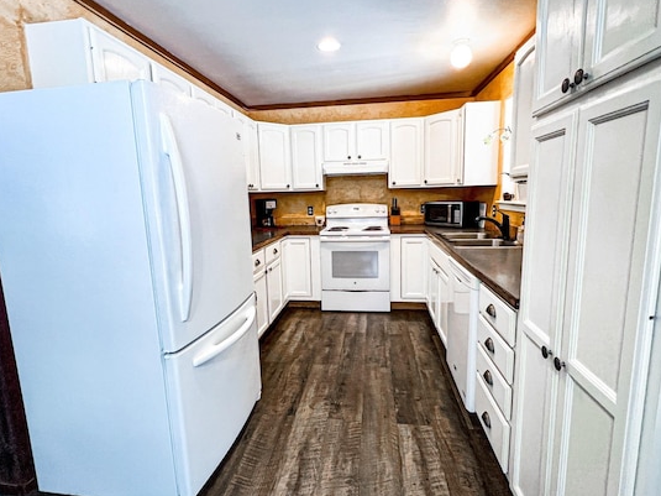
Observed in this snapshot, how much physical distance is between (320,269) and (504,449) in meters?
2.44

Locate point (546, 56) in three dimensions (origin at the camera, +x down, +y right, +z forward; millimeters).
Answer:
(-624, 703, 1075)

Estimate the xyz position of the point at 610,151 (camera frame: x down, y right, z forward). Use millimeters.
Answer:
(-222, 643, 762)

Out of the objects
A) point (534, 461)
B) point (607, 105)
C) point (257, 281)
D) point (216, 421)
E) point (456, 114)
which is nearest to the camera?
point (607, 105)

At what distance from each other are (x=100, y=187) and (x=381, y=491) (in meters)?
1.69

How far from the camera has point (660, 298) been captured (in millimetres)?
630

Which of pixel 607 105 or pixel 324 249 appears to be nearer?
pixel 607 105

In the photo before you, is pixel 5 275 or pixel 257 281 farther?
pixel 257 281

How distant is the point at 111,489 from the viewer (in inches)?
57.0

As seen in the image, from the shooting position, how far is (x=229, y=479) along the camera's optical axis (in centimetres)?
158

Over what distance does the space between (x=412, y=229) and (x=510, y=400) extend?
233 cm

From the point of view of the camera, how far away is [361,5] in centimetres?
191

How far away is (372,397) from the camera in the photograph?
2.15 metres

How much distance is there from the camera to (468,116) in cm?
306

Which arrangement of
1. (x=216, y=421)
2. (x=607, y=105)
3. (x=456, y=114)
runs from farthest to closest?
(x=456, y=114), (x=216, y=421), (x=607, y=105)

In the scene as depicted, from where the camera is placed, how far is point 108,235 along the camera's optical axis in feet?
4.09

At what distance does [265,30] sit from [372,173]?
198 centimetres

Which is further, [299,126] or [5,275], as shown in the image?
[299,126]

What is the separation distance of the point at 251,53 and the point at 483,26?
1.66m

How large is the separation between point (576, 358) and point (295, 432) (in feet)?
4.82

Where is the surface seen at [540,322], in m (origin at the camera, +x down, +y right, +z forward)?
(0.24, 0.70, 1.11)

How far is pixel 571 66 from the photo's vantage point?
2.99ft

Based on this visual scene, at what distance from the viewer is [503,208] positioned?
2529mm
